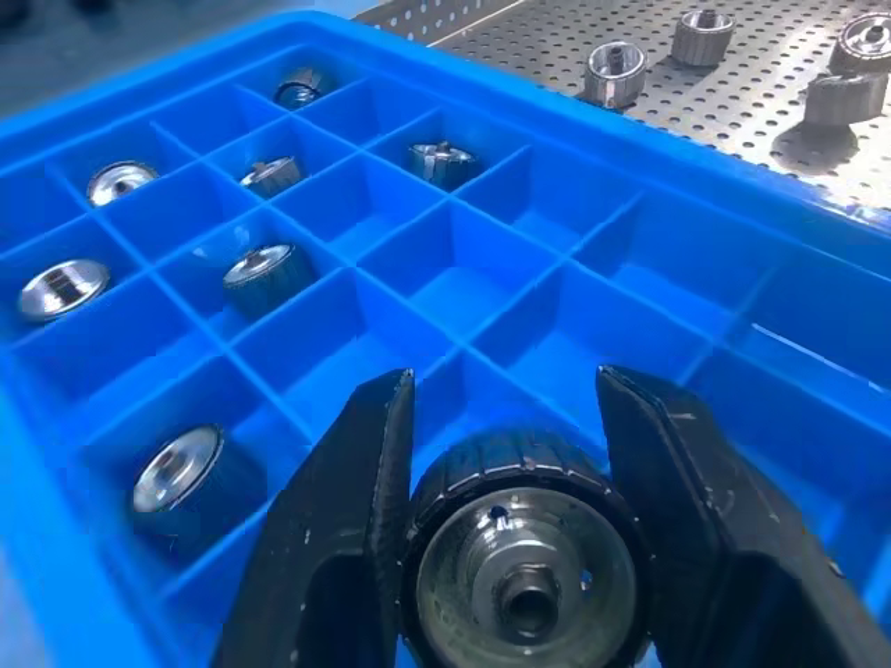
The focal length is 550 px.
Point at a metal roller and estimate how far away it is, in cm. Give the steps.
Position in the image: (703, 34)
Edges: (675, 29), (728, 45)
Size in the image = √((728 - 675)² + (45 - 29)²) = 55 px
Actual size ≈ 3.9 cm
Depth = focal length · actual size / size in the image = 550 · 3.9 / 55 = 39.0 cm
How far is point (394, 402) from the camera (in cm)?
7.7
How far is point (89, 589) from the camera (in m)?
0.108
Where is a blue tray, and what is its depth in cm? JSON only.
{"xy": [607, 240], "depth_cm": 21.0}
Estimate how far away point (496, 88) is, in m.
0.243
